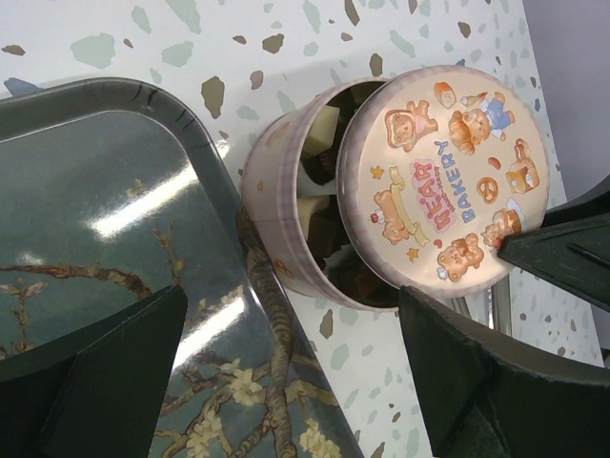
Question: How far should the end effector advance along its axis to be level with the thin round metal lid?
(A) 0.27 meters
(B) 0.50 meters
(C) 0.08 meters
(D) 0.15 meters
Answer: C

Question: how far ahead of the gripper tips is the tray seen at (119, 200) along its axis
(A) 0.03 meters
(B) 0.06 meters
(C) 0.01 meters
Answer: B

Question: If the gripper were to line up with the tray, would it shift left or right?
(A) left
(B) right
Answer: A

Question: Which side would I find the thin round metal lid on relative to my fingers, left or right?
(A) right
(B) left
Answer: A

